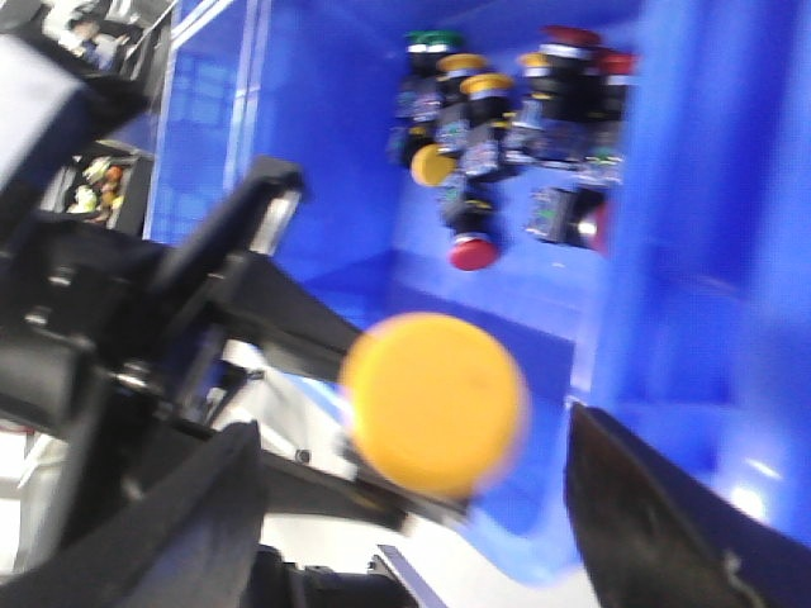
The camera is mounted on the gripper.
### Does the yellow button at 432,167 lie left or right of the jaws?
right

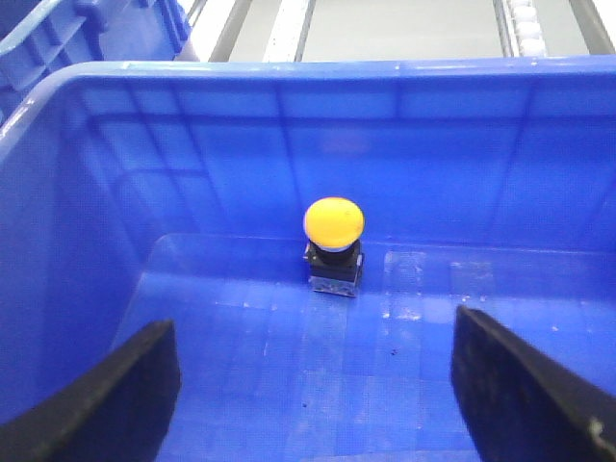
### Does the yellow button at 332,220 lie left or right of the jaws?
right

